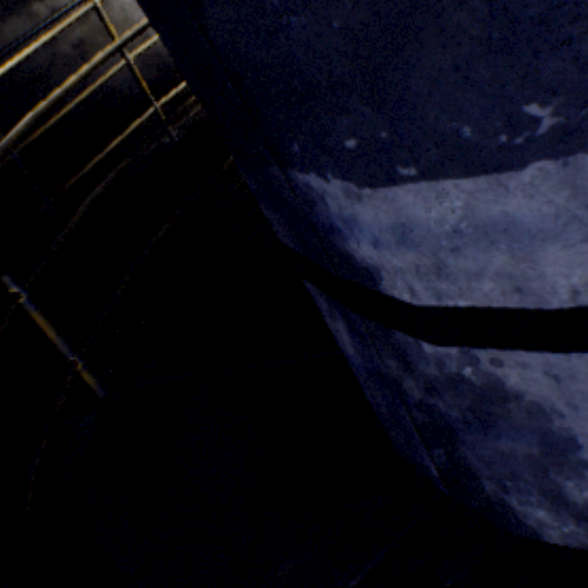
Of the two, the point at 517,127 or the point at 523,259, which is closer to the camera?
the point at 517,127

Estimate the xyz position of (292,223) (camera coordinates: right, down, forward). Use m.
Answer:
(-0.01, -0.18, 1.67)

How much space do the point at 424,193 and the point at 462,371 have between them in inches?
20.4

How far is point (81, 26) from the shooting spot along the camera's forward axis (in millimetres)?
6481

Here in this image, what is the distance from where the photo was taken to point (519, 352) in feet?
4.88

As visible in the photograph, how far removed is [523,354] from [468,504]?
2.80 feet

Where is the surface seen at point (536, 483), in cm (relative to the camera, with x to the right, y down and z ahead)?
(60, 48, 182)

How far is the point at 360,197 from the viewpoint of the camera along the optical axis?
1345mm

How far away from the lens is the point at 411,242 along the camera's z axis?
137 centimetres

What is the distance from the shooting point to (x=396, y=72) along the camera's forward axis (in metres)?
1.10

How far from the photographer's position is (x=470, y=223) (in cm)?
128

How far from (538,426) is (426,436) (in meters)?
0.43

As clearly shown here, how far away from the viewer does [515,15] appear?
0.98m

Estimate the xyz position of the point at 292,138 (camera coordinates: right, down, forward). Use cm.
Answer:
(-1, -31, 135)

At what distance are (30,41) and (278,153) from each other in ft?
18.8

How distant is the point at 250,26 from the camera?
1168mm

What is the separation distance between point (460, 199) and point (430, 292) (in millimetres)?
267

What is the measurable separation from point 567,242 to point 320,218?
508mm

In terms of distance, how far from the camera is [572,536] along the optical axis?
1933mm
